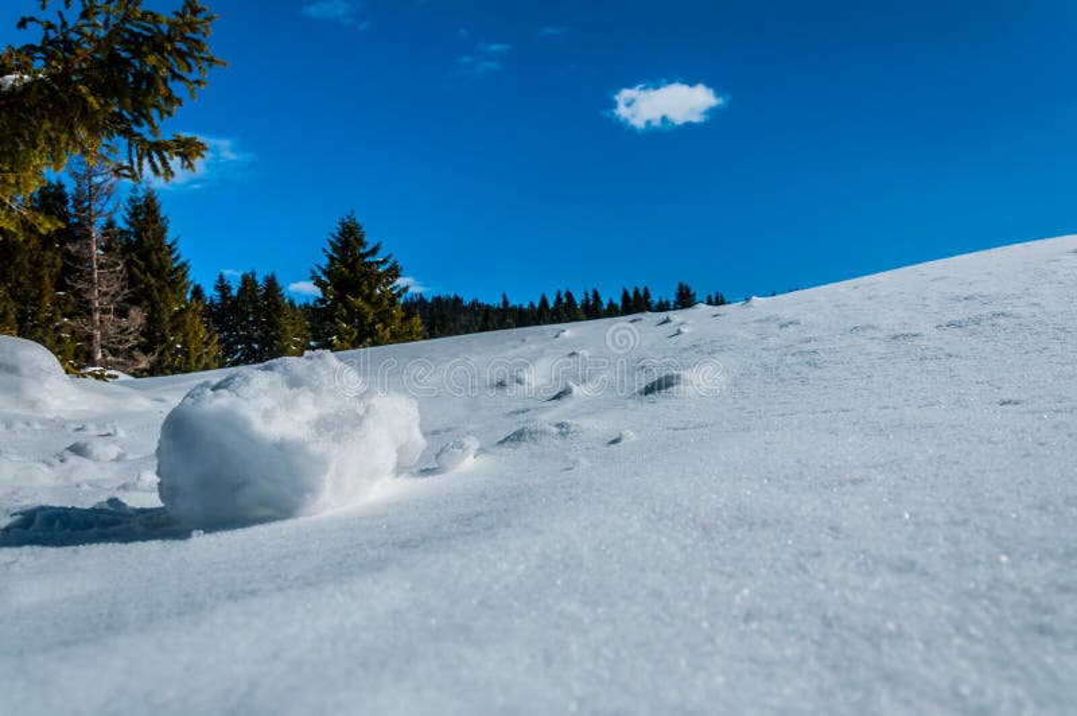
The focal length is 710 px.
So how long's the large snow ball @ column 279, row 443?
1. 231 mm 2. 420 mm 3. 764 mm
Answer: 2
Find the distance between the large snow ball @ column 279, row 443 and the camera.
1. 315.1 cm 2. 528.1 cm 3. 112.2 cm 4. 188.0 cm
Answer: 3
